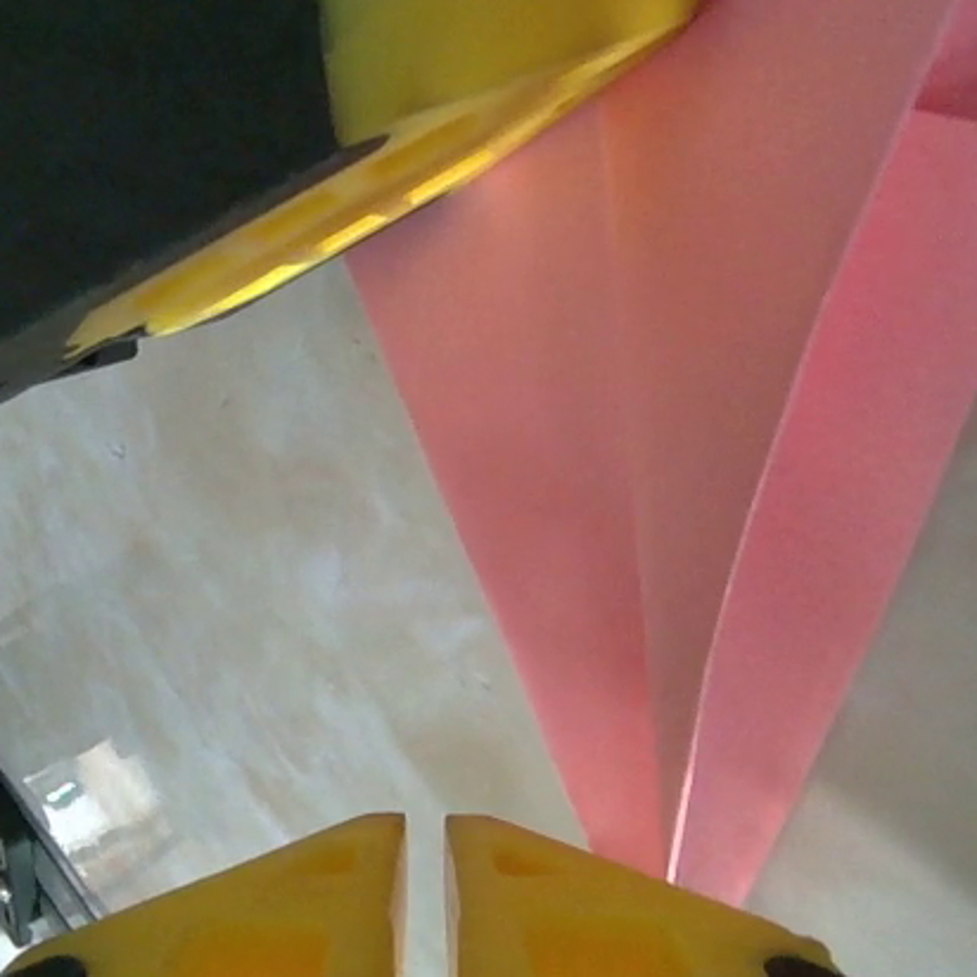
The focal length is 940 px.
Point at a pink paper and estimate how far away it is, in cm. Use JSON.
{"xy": [926, 295], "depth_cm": 7.8}
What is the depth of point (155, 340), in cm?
17.6
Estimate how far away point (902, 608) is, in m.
0.087
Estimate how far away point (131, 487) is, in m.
0.201
